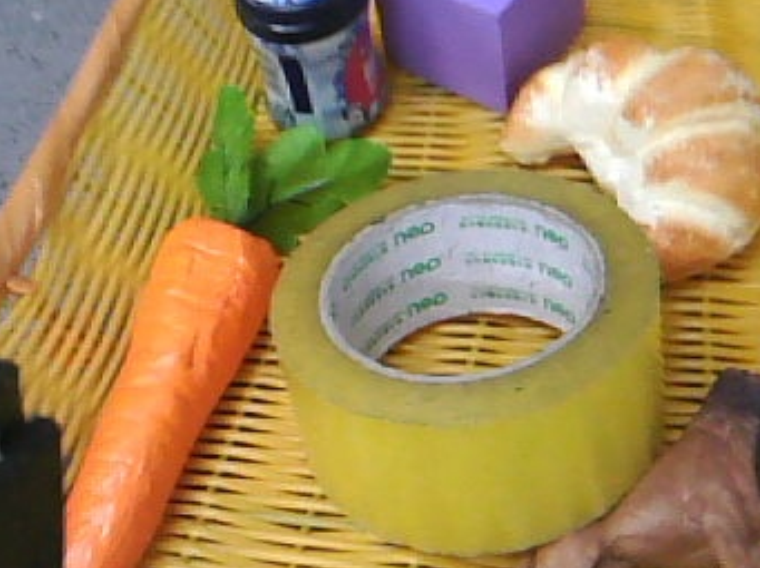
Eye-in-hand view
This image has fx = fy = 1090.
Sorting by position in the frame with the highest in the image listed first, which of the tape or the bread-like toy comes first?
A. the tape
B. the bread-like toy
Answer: B.
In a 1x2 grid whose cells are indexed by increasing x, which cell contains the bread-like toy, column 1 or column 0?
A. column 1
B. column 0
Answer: A.
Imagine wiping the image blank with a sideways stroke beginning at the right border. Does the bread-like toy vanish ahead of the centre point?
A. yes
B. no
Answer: A.
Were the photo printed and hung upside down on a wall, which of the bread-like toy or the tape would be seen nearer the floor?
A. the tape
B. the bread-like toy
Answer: B.
